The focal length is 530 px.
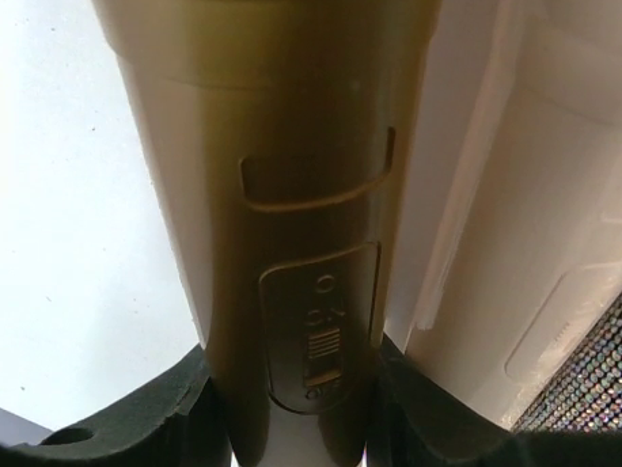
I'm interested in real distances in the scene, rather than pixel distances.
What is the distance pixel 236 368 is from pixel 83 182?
82 millimetres

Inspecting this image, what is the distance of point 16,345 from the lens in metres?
0.223

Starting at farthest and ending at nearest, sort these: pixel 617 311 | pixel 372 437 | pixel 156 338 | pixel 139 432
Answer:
pixel 156 338, pixel 617 311, pixel 372 437, pixel 139 432

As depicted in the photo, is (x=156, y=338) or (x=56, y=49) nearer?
(x=56, y=49)

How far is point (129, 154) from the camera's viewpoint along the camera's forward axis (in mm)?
136

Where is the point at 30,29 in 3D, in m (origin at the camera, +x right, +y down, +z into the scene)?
(-0.061, -0.044, 0.119)

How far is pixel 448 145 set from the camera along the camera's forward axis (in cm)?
11.3

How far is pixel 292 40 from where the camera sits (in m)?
0.054

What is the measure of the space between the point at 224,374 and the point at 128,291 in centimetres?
9.2

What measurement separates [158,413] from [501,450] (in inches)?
2.41

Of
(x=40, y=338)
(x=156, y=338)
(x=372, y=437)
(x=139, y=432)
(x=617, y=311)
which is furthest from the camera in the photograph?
(x=40, y=338)

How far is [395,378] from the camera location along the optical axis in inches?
3.91

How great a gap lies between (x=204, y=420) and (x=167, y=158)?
0.050 m

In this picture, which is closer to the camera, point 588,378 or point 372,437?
point 372,437

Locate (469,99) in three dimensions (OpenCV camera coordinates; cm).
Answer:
(3.1, -2.6, 10.6)

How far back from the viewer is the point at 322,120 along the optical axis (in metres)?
0.062

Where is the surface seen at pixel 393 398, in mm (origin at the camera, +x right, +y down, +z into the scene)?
(14, 28, 89)

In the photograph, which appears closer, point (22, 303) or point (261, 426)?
point (261, 426)

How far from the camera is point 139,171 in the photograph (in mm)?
139

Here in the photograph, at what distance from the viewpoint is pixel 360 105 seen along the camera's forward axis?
62mm

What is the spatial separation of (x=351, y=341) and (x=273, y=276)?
0.075 feet

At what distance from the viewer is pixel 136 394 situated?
0.307ft

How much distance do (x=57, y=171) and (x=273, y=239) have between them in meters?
0.099
